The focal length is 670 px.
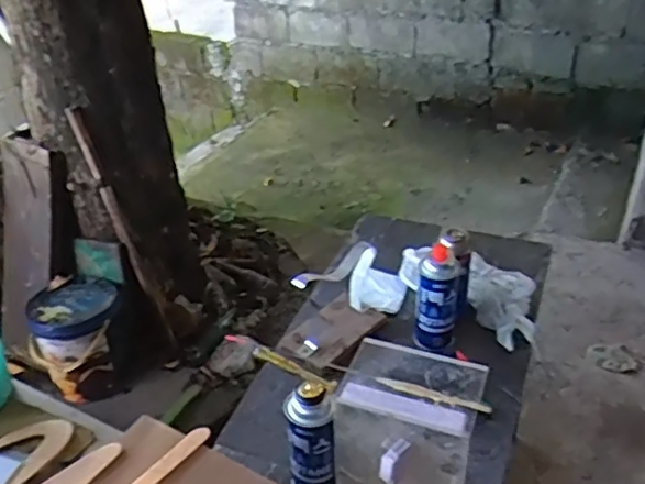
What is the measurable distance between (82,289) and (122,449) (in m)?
0.946

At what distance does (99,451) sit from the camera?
764 millimetres

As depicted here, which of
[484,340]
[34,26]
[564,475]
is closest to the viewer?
[484,340]

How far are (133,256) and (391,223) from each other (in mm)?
669

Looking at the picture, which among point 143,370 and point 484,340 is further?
point 143,370

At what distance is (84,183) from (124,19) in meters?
0.396

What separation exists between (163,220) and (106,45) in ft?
1.569

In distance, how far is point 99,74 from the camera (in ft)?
4.955

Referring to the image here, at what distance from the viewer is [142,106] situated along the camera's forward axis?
1.606 metres

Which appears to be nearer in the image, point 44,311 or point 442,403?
point 442,403

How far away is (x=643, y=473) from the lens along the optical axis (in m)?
1.634

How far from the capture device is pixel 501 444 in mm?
1013

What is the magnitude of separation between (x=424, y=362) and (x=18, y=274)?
4.171 feet

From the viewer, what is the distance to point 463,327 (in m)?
1.210

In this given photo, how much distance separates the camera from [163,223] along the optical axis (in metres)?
1.773

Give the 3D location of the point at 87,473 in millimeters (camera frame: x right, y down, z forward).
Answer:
(-261, 257, 740)

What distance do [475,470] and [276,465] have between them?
0.931 feet

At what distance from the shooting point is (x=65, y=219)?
164.9 centimetres

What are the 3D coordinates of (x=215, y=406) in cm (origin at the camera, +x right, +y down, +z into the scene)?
(-26.4, 40.6, 166.0)

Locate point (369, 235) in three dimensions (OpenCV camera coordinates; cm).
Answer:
(10.0, -1.3, 143.8)

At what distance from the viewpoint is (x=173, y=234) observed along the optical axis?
5.939 ft

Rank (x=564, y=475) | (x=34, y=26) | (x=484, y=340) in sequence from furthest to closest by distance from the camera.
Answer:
(x=564, y=475) → (x=34, y=26) → (x=484, y=340)

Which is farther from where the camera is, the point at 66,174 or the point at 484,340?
the point at 66,174
